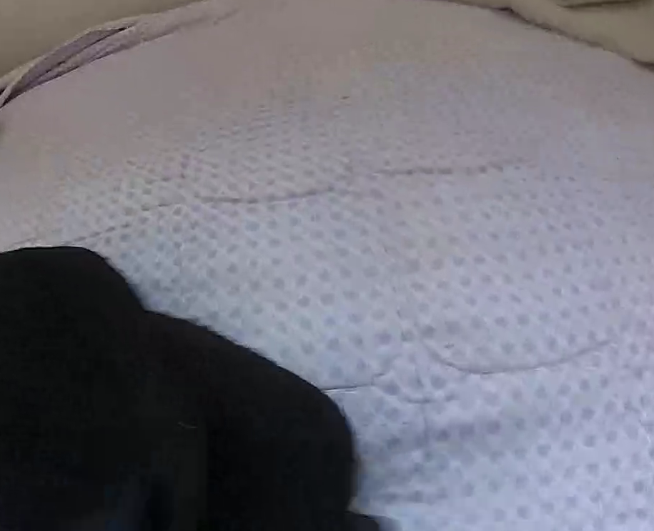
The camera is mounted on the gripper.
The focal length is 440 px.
### Please tell me the depth of the point at (182,442) as seen from the camera.
approx. 0.086 m

### Depth-wise, how much farther is the point at (68,243) than the white quilted bed cover at pixel (480,279)?
approx. 0.041 m

### Could you estimate how far the black hood at pixel (102,409) is from the camera?
approx. 0.089 m

### distance camera the point at (326,88)
approx. 0.206 m

### Is the point at (360,410) more distant from the camera than 0.18 m? Write 1 for yes and 0 for no.
0

### What is the Euclidean distance between the white quilted bed cover at pixel (480,279) and the black hood at pixel (102,409)?
approx. 0.114 m

### Checking: how far is the point at (68,243) from the point at (182,442)?
approx. 0.132 m

